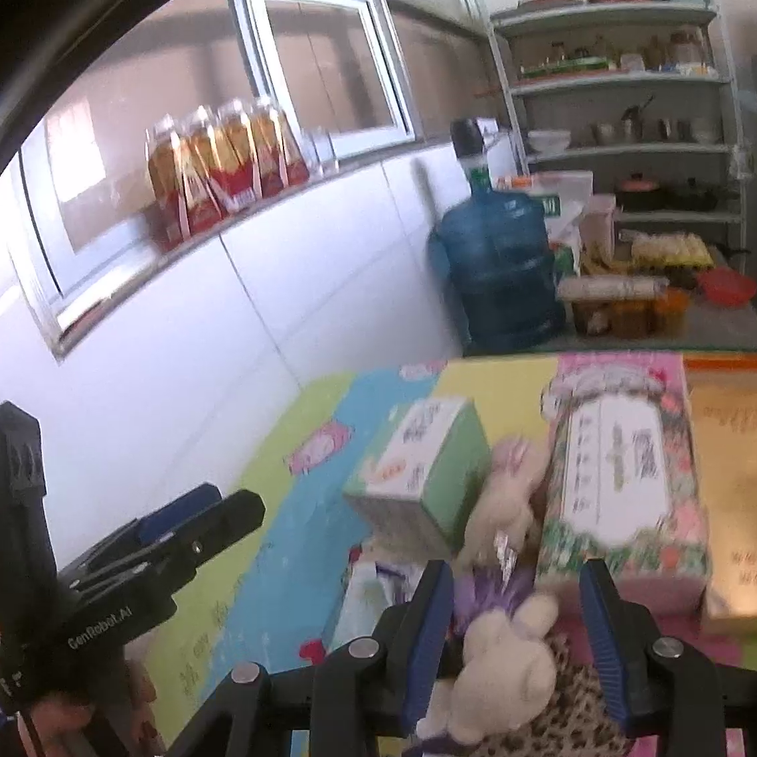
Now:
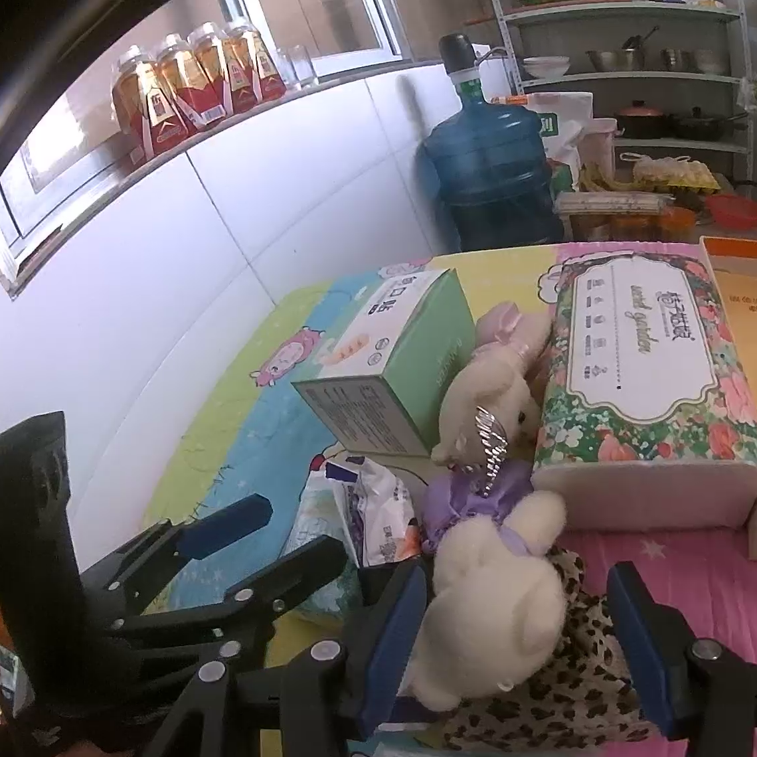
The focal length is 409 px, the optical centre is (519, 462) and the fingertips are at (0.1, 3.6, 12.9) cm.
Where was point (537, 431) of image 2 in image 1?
[538, 550]
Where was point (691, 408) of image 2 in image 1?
[649, 534]
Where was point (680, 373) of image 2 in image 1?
[643, 506]
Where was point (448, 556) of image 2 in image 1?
[473, 638]
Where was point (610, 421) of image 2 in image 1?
[590, 545]
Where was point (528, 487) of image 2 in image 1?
[531, 589]
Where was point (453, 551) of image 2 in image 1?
[476, 635]
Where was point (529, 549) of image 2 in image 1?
[531, 635]
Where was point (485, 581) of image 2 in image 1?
[499, 655]
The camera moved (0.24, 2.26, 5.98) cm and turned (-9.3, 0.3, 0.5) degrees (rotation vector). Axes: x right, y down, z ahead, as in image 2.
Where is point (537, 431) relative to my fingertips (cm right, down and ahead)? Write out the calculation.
Match in image 1: (538, 550)
Lens distortion: small
Without the rotation = (538, 550) rotated by (9.3, -0.3, -0.5) degrees = (536, 482)
Parallax in y = 482 - 431 = 51 px
Pixels from centre = 482 - 462 = 20 px
Depth = (focal length * move down - pixels from centre * move ahead) / parallax = (409 * 2.26 - 20 * 5.98) / 51 = (924.34 - 119.6) / 51 = 804.74 / 51 = 15.8 cm
Right of the camera = (x - centre x) * depth / focal length = (537 - 519) * 15.8 / 409 = 0.7 cm
Down from the camera = (y - centre y) * depth / focal length = (431 - 462) * 15.8 / 409 = -1.2 cm
From the fingertips = (right, down, depth) - fingertips = (0.7, -1.2, 15.8) - (0.1, 3.6, 12.9) = (0.6, -4.8, 2.9) cm
Would closing now pinch that exact spot? no
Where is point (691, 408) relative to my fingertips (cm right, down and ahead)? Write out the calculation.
Match in image 1: (649, 534)
Lens distortion: too large to triangulate
Estimated depth ~ 13.2 cm
Right of the camera ~ 6.0 cm
Down from the camera ~ -1.9 cm
From the fingertips = (right, down, depth) - fingertips = (6.0, -1.9, 13.2) - (0.1, 3.6, 12.9) = (5.9, -5.5, 0.3) cm
Would closing now pinch that exact spot? no
